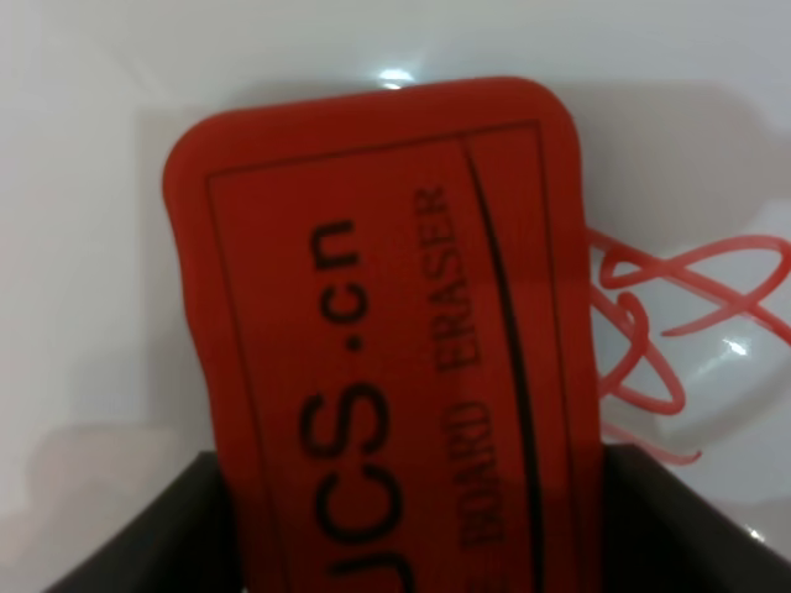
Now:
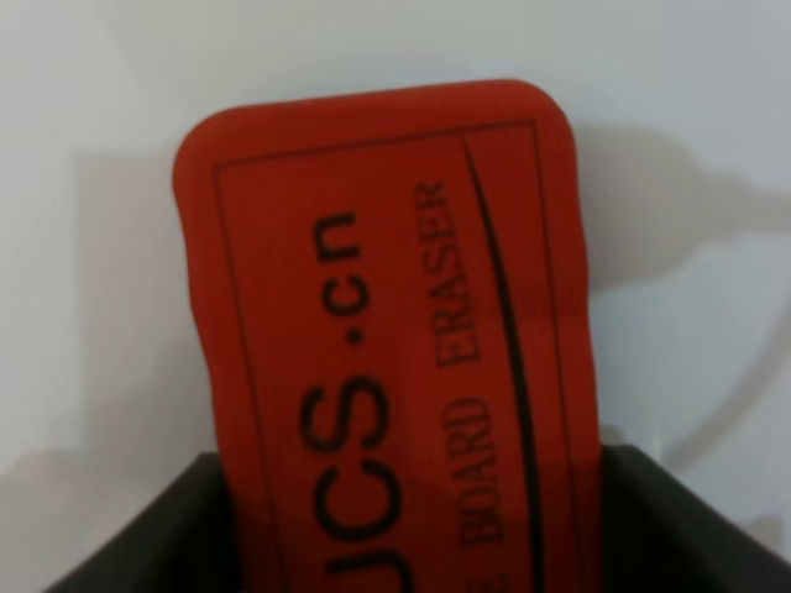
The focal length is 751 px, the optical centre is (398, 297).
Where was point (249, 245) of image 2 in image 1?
moved
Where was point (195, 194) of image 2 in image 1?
moved
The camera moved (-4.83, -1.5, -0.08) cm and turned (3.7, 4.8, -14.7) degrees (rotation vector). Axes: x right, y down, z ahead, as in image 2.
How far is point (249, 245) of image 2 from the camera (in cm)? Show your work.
Same point in image 1: it moved, so can't triangulate
Depth ≈ 10.2 cm
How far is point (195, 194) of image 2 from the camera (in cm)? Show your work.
Same point in image 1: it moved, so can't triangulate
Depth ≈ 10.1 cm
